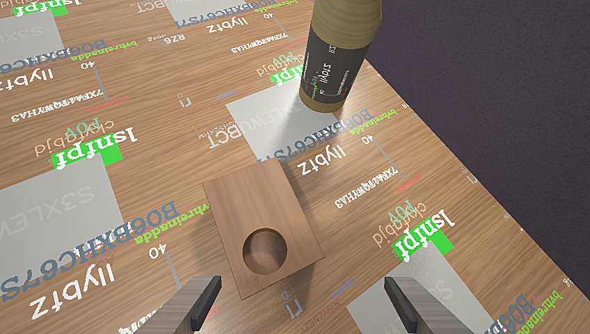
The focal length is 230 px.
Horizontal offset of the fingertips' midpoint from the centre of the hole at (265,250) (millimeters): 21
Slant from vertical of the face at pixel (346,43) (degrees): 0
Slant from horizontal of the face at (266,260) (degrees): 0
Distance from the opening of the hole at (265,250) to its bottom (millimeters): 14
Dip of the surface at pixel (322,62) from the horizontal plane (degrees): 90
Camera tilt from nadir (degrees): 25
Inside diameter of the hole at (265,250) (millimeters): 29
